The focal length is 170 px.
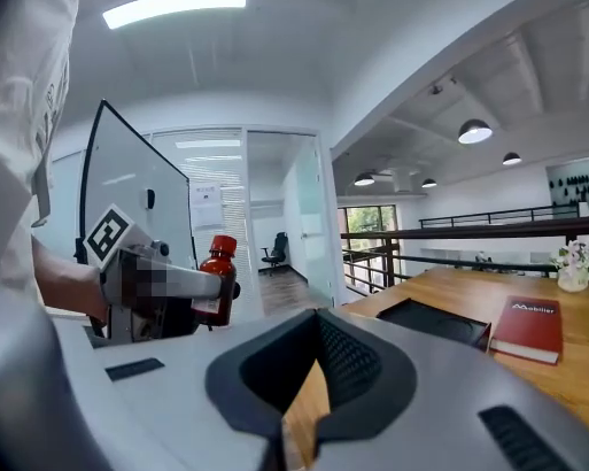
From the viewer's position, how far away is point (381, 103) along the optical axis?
1225 millimetres

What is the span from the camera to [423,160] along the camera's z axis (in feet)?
17.437

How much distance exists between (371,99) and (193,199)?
83.43 inches

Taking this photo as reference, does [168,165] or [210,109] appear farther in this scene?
[210,109]

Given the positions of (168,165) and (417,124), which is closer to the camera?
(168,165)

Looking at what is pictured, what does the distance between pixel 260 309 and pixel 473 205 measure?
296.50 inches

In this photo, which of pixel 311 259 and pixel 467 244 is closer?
pixel 311 259

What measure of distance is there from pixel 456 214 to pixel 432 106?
4610mm

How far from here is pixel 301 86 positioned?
207.3cm

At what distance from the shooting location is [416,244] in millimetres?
6617

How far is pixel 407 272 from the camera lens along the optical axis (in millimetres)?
5639

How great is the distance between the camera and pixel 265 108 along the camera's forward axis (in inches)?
77.83

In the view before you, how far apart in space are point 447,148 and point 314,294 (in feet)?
21.504

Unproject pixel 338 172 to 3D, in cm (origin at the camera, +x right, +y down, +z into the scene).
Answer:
(140.9, -207.4, 537.3)

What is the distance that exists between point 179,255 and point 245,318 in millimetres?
1039

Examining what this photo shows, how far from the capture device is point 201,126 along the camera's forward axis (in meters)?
1.771

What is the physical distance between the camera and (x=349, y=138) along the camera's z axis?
6.290 ft

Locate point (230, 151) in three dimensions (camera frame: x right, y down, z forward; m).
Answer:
(-0.775, -0.973, 1.885)

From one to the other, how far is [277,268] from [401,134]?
18.110 ft

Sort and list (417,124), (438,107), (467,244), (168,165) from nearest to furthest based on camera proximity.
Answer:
(168,165), (438,107), (417,124), (467,244)

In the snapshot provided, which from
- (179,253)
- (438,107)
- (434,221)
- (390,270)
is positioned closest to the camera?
(179,253)

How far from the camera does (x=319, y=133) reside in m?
2.130

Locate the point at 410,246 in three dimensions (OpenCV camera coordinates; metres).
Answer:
(5.071, 0.535, 6.605)
